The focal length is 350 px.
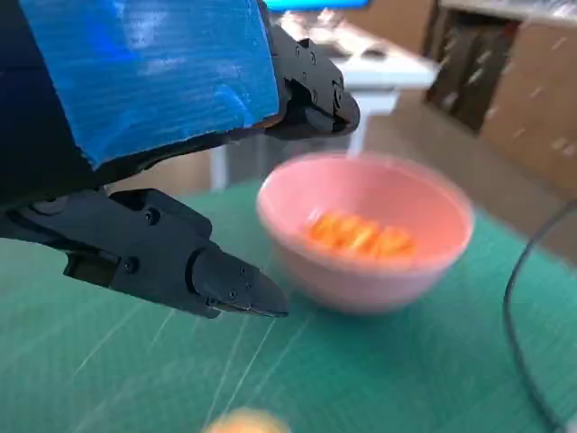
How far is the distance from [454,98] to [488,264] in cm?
297.7

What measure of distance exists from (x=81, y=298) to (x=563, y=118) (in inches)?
103.73

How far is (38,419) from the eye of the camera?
24.0 centimetres

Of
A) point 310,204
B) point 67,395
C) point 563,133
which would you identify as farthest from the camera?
point 563,133

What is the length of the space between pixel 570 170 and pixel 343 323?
241.9 centimetres

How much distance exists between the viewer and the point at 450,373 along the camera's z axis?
28.6 cm

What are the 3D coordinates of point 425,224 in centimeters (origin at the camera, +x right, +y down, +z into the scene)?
(14.2, 0.6, 36.4)

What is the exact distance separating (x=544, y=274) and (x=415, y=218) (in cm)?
16.1

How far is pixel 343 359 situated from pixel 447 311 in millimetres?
122

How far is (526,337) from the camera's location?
0.317m

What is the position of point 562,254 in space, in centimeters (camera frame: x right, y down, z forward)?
(127.4, 16.7, 162.4)

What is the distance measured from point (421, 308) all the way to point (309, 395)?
14.4 centimetres

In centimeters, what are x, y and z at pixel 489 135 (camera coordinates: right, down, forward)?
(150.1, -61.5, 260.0)

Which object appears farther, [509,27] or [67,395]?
[509,27]

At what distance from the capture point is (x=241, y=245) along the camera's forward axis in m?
0.406

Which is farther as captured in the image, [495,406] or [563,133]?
[563,133]

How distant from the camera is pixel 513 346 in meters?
0.309

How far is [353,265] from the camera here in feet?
0.907

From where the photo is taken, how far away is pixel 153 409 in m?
0.250

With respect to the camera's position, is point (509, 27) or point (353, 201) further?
point (509, 27)

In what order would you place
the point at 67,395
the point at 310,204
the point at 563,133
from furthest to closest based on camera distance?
the point at 563,133 > the point at 310,204 > the point at 67,395

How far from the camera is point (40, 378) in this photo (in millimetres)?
264

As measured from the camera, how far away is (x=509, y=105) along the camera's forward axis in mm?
2419
